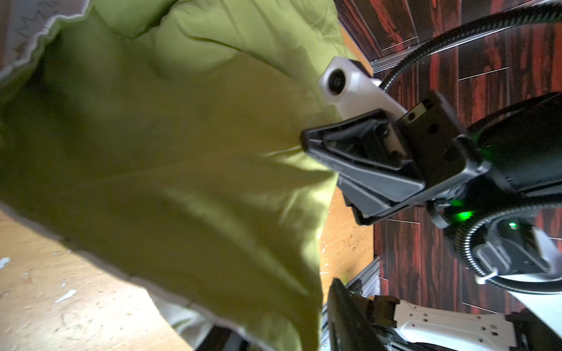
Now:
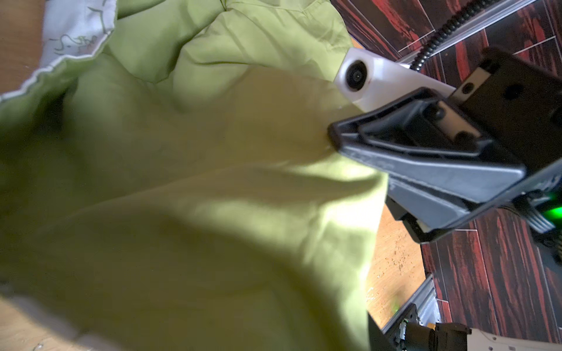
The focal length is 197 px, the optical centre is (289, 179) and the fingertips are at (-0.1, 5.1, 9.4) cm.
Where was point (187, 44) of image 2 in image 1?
[177, 8]
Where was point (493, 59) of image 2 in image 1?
[431, 99]
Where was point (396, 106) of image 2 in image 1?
[356, 121]
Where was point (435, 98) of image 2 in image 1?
[387, 120]
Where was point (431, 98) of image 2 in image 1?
[383, 119]
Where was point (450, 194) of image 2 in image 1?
[378, 193]
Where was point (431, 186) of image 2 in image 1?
[366, 186]
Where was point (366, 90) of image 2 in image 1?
[342, 97]
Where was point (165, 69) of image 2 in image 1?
[145, 24]
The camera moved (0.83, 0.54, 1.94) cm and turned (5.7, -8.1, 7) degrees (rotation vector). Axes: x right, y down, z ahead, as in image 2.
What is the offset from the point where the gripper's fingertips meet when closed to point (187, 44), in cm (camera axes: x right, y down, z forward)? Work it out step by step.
Match in image 1: (177, 8)
Lens distortion: small
Corrected for the turn = (177, 8) rotated by (-5.7, 8.1, -7) degrees = (202, 61)
Shift in y = 61 - 44 = 17 px
Pixels from centre = 61 - 179 = -118 px
Depth = (focal length · move down - pixels from centre · move ahead) / shift = (197 · 0.54 - (-118) · 1.94) / 17 = (106.38 - (-228.92)) / 17 = 335.3 / 17 = 19.7 cm
Right of the camera ≈ -10.3 cm
Down from the camera ≈ -12.6 cm
From the fingertips = (right, down, depth) - fingertips = (-10.3, -12.6, 19.7) - (-0.1, 5.1, 9.4) = (-10.2, -17.7, 10.3) cm
Between the fingers? no
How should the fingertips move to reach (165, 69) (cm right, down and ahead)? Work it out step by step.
Match in image 1: (145, 24)
Lens distortion: small, but non-square pixels can throw off triangulation
Estimated depth ≈ 21.2 cm
Right of the camera ≈ -13.5 cm
Down from the camera ≈ -11.1 cm
From the fingertips = (right, down, depth) - fingertips = (-13.5, -11.1, 21.2) - (-0.1, 5.1, 9.4) = (-13.4, -16.2, 11.8) cm
Between the fingers? no
